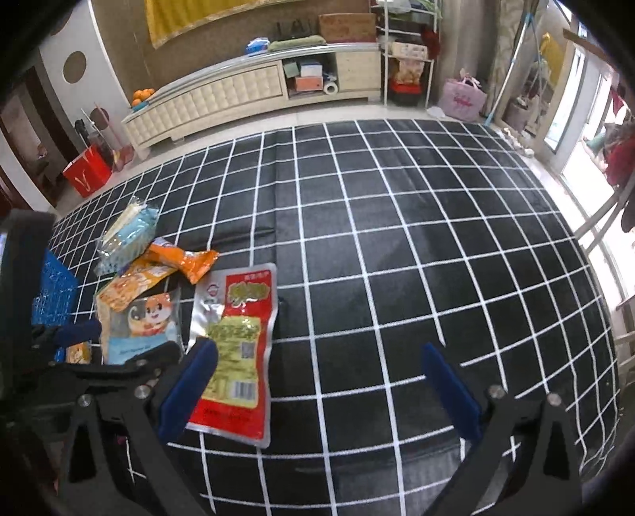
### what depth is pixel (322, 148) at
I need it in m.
0.314 meters

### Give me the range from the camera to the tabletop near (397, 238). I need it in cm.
22.6 centimeters

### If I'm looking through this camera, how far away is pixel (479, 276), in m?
0.196 meters

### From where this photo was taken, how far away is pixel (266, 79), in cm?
107.8 centimeters

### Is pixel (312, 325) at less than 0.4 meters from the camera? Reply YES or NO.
YES

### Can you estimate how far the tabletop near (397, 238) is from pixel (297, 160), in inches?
7.0 inches

